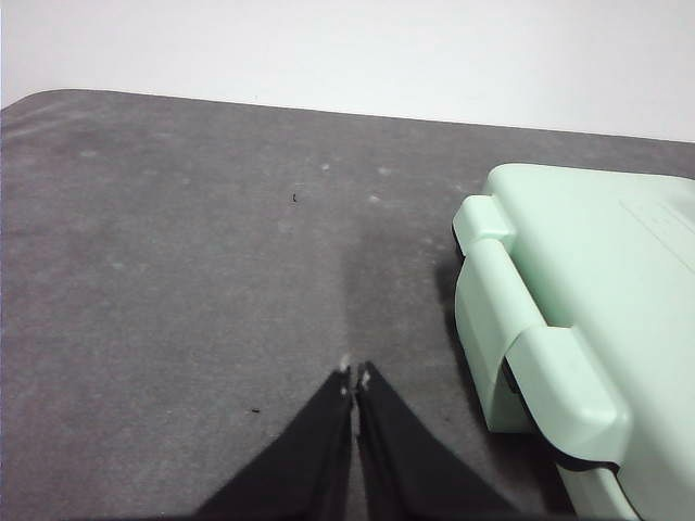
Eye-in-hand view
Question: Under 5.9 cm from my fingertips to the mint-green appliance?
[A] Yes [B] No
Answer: [B]

